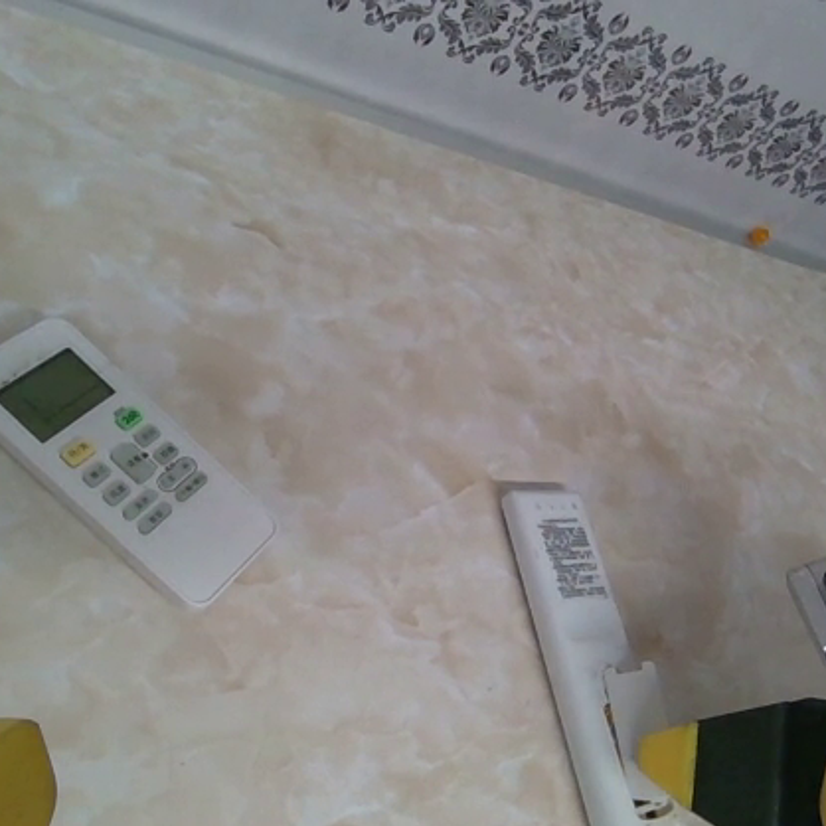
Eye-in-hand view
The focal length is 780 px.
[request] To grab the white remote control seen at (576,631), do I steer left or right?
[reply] To center on the white remote control seen at (576,631), the arm must translate right.
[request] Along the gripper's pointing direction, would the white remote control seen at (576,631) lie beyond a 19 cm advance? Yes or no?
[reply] yes
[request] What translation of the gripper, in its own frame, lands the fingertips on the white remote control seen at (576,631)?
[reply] The hand-frame displacement from the fingertips to the white remote control seen at (576,631) is 6.8 cm to the right, 16.1 cm down and 24.1 cm forward.
